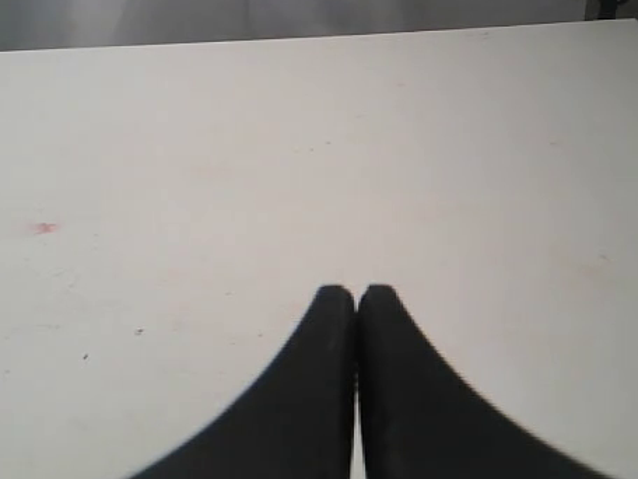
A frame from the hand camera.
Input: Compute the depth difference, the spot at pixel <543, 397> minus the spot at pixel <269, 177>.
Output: -15.6 cm
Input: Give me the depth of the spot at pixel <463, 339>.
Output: 35.3 cm
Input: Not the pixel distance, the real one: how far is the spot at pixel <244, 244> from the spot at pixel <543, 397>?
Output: 19.3 cm
